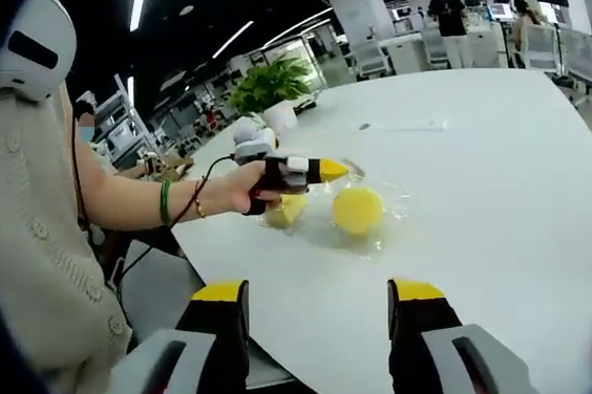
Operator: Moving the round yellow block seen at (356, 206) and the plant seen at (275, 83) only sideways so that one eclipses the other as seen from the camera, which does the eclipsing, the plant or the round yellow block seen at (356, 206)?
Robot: the round yellow block
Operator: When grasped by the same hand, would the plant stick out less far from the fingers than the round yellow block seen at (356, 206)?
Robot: no
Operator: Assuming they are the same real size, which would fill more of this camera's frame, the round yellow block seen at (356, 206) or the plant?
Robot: the round yellow block
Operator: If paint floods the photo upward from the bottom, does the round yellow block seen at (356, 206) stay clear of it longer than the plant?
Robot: no
